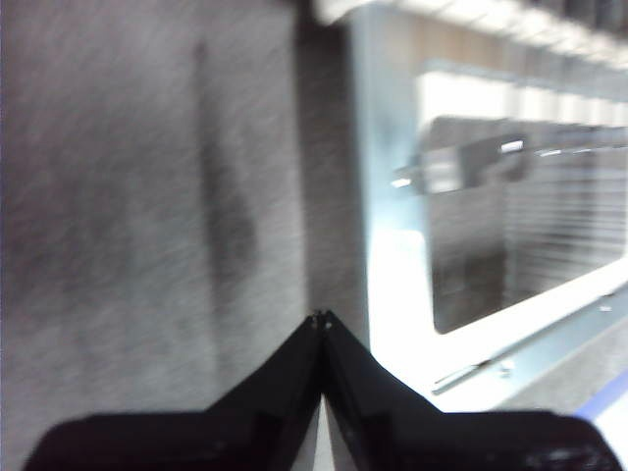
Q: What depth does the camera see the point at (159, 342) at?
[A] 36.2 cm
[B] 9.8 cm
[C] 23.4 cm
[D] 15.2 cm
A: D
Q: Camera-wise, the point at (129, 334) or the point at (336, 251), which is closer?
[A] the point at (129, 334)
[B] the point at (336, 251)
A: A
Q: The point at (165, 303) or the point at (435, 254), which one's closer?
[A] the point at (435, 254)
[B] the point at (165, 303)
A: B
